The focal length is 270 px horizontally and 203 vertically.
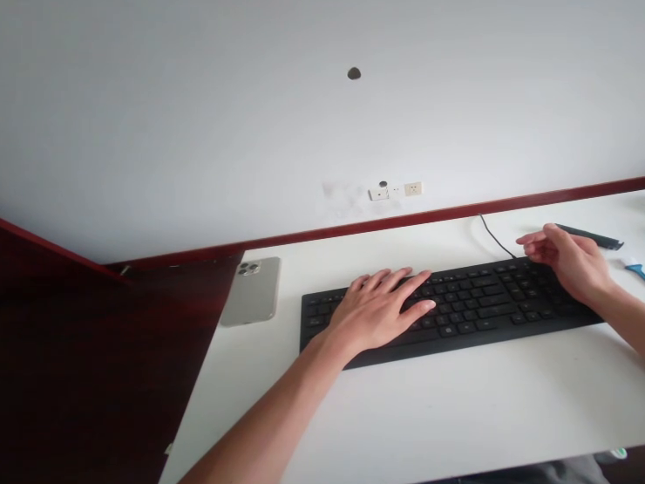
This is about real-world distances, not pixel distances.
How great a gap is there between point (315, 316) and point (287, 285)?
10.6 cm

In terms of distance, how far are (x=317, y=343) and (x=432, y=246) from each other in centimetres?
27.6

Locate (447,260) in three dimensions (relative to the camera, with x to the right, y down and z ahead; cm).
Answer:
(20.6, 4.1, 41.3)

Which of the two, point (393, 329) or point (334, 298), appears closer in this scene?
point (393, 329)

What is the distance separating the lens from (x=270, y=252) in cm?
57.8

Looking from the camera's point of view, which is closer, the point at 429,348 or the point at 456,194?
the point at 429,348

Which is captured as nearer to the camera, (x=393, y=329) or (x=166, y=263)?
(x=393, y=329)

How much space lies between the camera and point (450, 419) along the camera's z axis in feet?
0.854

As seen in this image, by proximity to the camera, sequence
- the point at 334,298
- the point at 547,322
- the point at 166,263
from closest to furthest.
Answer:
the point at 547,322
the point at 334,298
the point at 166,263

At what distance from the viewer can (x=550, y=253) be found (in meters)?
0.312

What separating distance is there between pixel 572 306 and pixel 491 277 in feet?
0.366

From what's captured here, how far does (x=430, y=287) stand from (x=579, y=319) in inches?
7.78

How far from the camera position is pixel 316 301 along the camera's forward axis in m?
0.420

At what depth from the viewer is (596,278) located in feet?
0.759

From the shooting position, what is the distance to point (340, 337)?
1.011ft

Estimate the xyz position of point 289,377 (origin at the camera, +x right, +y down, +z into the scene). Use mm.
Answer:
(-33, 189, 299)

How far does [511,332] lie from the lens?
282mm

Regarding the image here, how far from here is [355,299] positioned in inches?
14.45

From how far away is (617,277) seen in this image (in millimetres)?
291

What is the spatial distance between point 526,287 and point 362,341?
246 millimetres

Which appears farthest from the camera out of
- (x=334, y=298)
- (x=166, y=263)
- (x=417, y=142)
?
(x=166, y=263)

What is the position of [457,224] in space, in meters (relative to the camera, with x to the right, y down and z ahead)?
(0.254, -0.046, 0.469)

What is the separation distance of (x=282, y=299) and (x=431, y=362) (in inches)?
10.24
